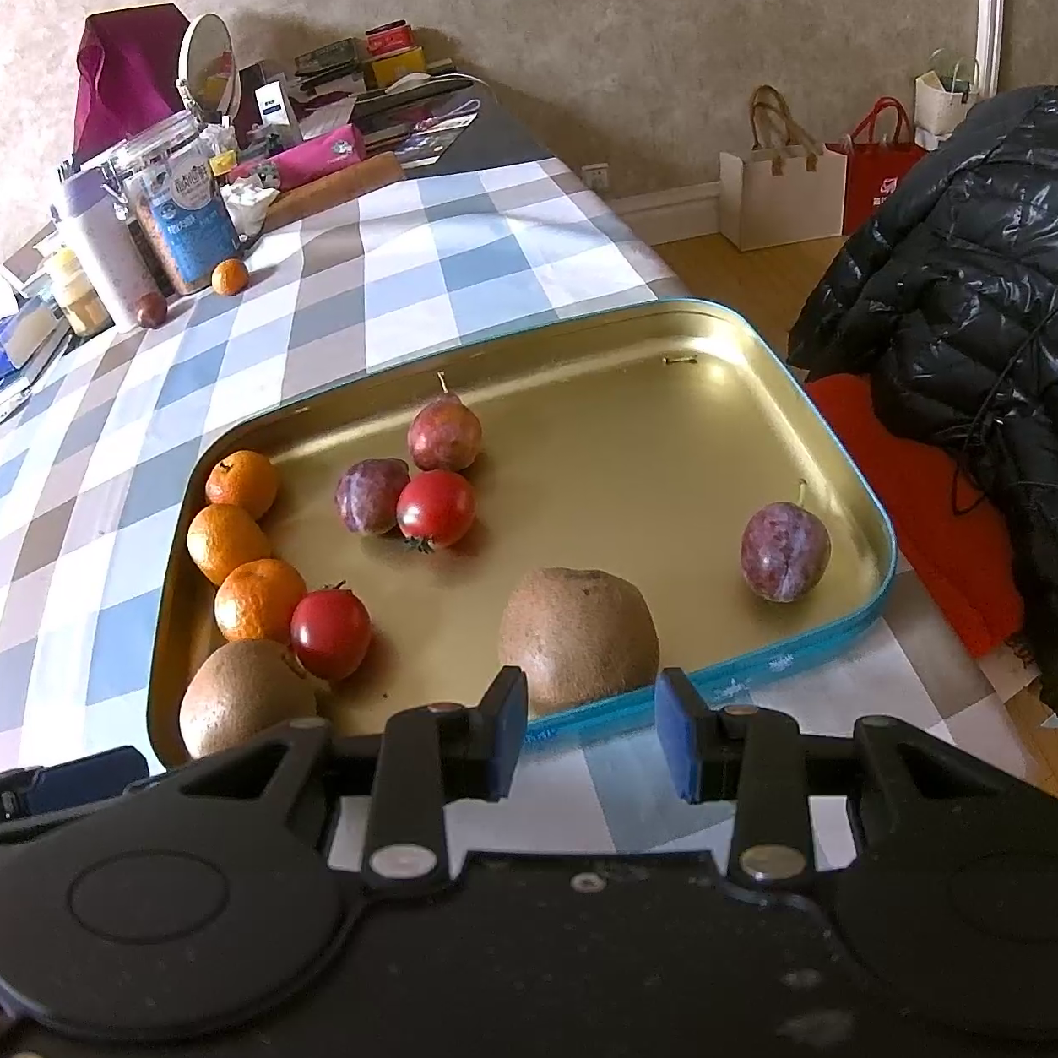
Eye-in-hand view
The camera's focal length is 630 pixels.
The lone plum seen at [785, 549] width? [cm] 3.5 cm
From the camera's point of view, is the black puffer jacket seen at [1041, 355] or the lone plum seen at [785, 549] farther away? the black puffer jacket
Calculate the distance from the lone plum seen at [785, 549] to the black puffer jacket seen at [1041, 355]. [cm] 51.5 cm
